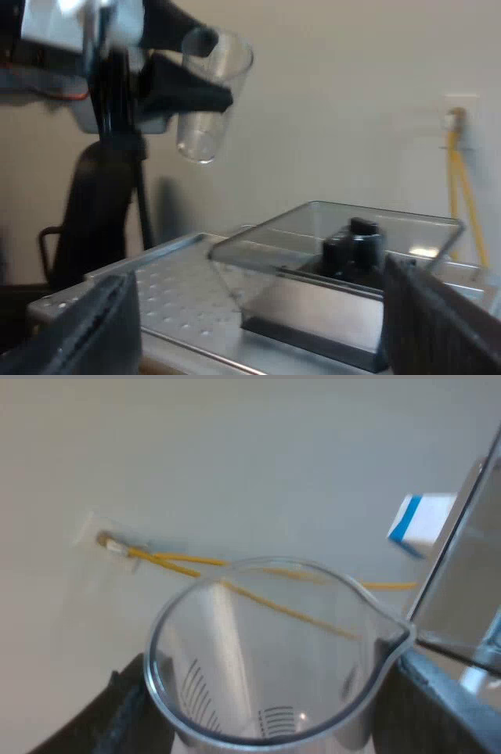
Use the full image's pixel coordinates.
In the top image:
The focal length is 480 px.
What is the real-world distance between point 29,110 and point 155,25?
6.185 feet

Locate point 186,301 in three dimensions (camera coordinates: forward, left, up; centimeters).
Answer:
(38.7, 5.7, -8.6)

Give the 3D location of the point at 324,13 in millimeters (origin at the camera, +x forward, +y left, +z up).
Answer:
(1176, -162, 447)

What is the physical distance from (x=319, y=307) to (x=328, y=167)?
993mm

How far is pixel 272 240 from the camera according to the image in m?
0.39

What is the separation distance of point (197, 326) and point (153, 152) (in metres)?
1.37

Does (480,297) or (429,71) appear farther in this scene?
(429,71)

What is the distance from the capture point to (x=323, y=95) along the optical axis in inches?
48.49

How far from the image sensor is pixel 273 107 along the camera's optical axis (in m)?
1.33

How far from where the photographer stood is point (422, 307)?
0.315 feet

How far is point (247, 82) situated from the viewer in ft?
4.45

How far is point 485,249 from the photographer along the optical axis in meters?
1.09

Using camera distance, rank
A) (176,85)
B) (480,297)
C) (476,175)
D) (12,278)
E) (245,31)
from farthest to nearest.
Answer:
(12,278)
(245,31)
(476,175)
(480,297)
(176,85)

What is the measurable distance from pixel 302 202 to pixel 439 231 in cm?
94.5

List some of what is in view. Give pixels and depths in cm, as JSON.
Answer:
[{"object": "hopper", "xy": [337, 241], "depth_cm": 34.9}]

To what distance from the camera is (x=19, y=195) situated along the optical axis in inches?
86.05

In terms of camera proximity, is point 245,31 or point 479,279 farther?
point 245,31

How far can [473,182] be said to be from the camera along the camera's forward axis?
1.07 metres
